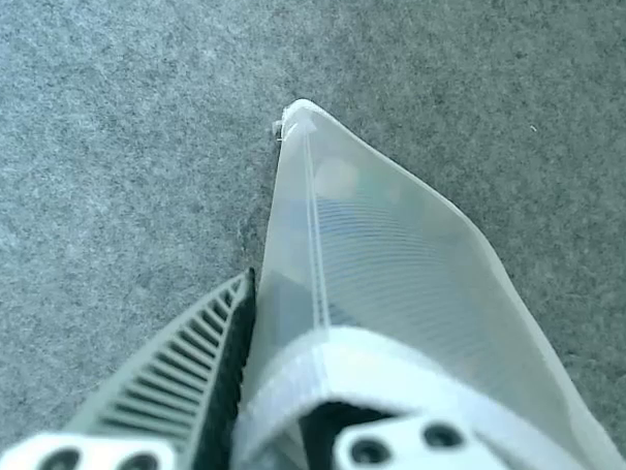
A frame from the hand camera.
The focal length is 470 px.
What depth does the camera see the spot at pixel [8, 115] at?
230 mm
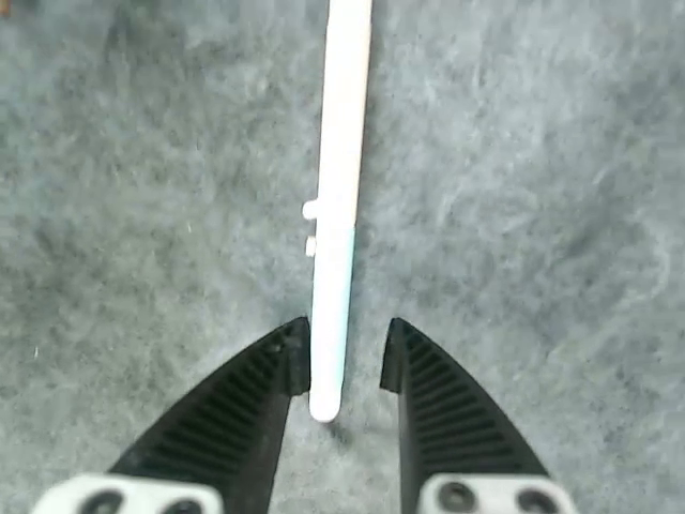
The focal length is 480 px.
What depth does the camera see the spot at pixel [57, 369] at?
171 mm
